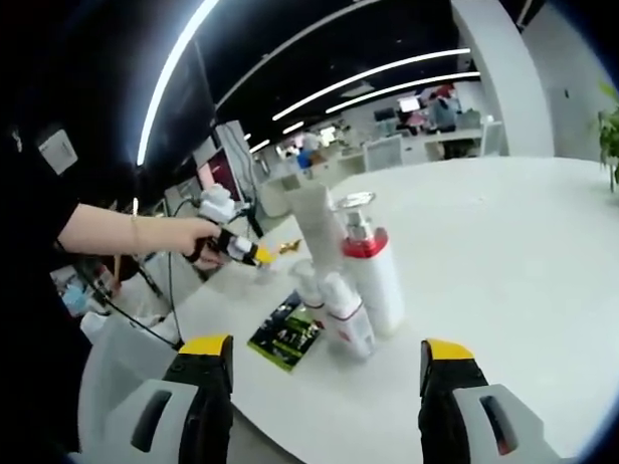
Q1. Looking at this photo, what's the depth of the point at 388,116?
A1. 435.0 cm

Q2. the depth at the point at 325,188?
A2. 19.1 cm

Q3. I want to know how far the point at 330,309 is from the camera.
A3. 18.3 cm

Q4. Which is closest to the camera between the point at 432,286 and the point at 401,162?
A4. The point at 432,286

